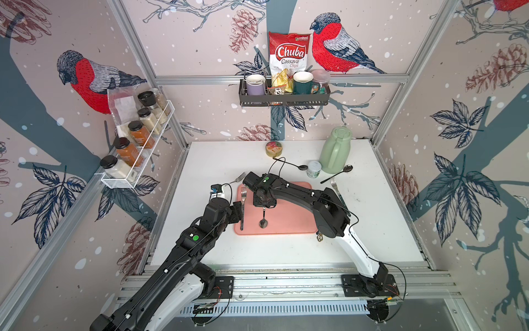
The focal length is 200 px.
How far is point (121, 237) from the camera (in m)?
0.766
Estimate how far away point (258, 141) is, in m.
1.271
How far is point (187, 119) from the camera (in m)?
1.148
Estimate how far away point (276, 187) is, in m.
0.687
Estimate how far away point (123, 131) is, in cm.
69.9
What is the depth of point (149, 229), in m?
0.928
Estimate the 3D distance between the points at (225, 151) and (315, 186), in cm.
56.4
